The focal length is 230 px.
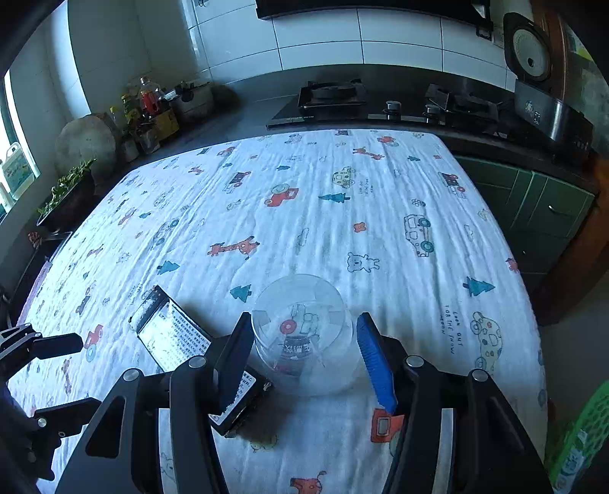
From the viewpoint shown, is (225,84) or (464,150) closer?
(464,150)

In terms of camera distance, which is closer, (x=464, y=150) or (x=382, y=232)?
(x=382, y=232)

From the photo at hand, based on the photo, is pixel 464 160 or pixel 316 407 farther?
pixel 464 160

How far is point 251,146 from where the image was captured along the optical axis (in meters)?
0.39

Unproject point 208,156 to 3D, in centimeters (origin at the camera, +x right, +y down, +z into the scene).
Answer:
(-18.8, -20.2, 40.3)

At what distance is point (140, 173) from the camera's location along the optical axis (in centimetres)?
46.5

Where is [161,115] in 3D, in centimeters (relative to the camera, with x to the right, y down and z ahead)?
(-50.5, -51.3, 60.7)

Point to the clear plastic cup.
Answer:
(304, 334)

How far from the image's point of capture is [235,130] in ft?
1.77

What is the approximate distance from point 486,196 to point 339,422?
2.004 ft

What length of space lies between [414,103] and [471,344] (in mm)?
757

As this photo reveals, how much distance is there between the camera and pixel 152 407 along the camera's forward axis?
55mm

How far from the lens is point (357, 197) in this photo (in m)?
0.24

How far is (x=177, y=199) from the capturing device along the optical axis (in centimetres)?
30.5

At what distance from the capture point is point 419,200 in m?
0.22

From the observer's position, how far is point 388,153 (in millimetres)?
299

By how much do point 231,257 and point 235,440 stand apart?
0.15 m

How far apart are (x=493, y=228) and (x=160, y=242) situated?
0.37 m
